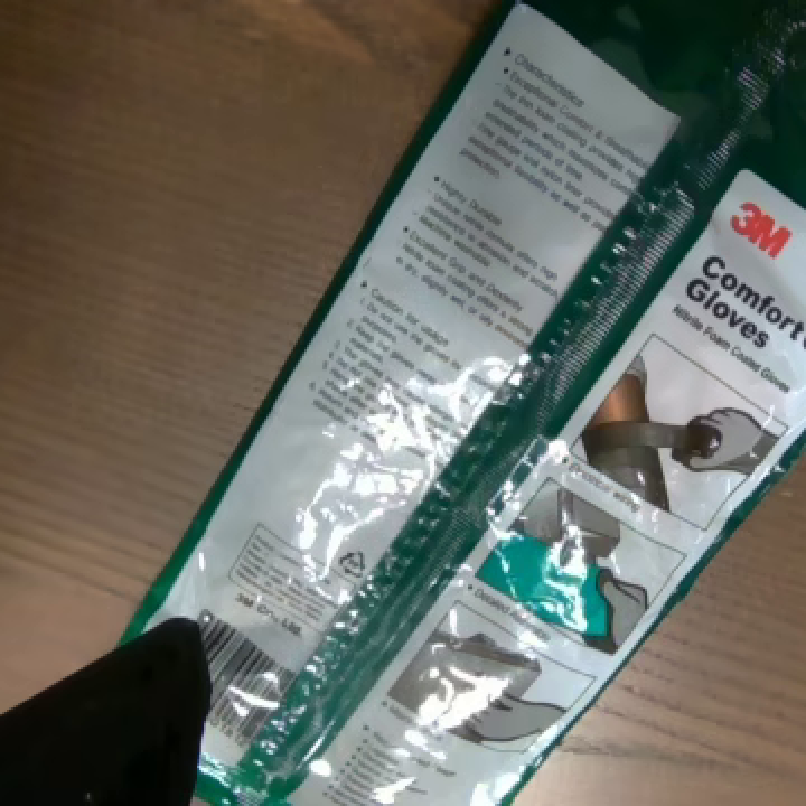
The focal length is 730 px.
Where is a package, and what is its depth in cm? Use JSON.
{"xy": [708, 182], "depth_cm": 19.0}
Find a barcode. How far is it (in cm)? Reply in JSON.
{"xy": [249, 679], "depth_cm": 24.1}
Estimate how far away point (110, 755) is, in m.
0.076
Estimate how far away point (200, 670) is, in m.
0.098
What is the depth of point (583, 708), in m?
0.233
